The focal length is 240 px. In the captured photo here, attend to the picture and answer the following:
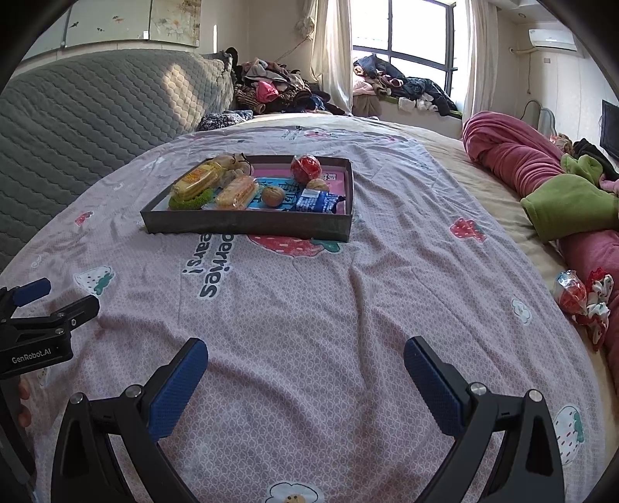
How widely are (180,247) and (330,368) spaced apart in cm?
22.9

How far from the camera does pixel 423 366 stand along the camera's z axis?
89 mm

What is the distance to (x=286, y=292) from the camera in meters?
0.201

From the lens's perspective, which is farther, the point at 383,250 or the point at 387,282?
the point at 383,250

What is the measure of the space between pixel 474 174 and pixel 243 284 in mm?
728

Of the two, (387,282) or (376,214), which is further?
(376,214)

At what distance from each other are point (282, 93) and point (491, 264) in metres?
1.945

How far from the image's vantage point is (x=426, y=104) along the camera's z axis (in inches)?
77.49

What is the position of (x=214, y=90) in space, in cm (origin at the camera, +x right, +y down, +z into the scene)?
(-58.8, -114.2, 109.7)

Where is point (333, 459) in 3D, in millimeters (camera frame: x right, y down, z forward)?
(15, 105, 102)

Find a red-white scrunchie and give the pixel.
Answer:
(596, 305)

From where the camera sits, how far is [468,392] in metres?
0.061

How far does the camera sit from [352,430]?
0.377 feet

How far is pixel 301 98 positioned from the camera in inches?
60.46

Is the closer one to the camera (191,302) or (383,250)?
(191,302)

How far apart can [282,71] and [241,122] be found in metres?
0.944

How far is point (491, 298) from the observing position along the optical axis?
0.610 ft

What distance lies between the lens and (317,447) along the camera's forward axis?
0.107 meters
